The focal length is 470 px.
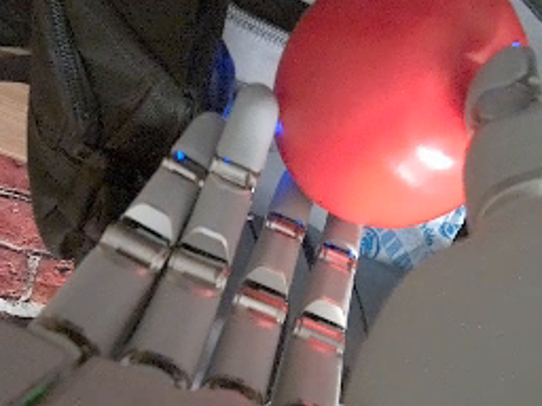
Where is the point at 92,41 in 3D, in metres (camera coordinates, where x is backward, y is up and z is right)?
(-0.197, 0.056, -0.069)

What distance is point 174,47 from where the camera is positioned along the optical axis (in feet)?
0.589

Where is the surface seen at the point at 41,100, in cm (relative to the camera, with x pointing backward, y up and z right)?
(-25.2, 4.6, -11.5)

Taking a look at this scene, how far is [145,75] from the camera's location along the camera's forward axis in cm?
19.4

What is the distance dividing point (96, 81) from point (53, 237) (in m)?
0.152

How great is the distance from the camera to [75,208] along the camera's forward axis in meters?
0.282

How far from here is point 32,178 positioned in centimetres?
31.5

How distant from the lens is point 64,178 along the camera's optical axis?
0.281 metres

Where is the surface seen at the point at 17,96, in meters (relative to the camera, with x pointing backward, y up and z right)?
(-0.484, 0.091, -0.242)

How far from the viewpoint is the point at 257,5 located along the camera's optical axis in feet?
0.805

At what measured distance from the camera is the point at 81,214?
280 mm

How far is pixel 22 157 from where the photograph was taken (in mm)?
621

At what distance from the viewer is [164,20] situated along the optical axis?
17.4 cm
